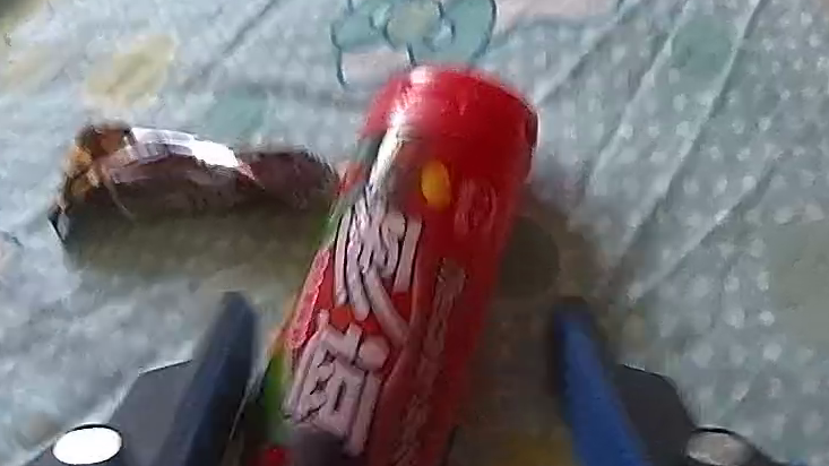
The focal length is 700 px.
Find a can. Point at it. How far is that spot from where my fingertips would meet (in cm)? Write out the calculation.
Where the fingertips would meet: pixel (409, 333), depth ≈ 12.9 cm
Can: pixel (399, 317), depth ≈ 10.8 cm
Ahead = object depth − fingertip depth = 10.8 − 12.9 = -2.1 cm
Right of the fingertips ≈ -0.2 cm
Down from the fingertips ≈ -0.9 cm
Distance = √(ahead² + right² + down²) = √((-2.1)² + (-0.2)² + (-0.9)²) = 2.3 cm
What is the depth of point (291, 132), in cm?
16.9
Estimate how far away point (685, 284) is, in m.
0.121
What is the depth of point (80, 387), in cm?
13.8
